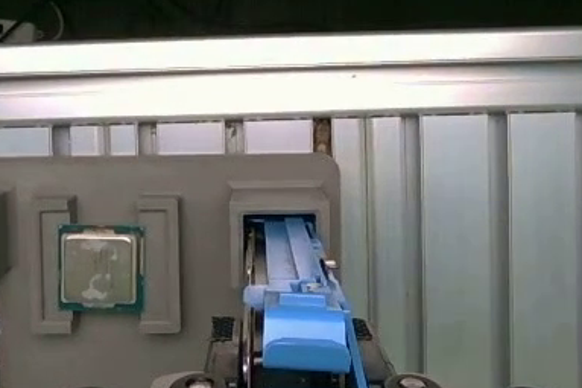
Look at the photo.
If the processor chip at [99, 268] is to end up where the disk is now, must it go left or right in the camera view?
right
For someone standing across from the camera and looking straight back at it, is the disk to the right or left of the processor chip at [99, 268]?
left
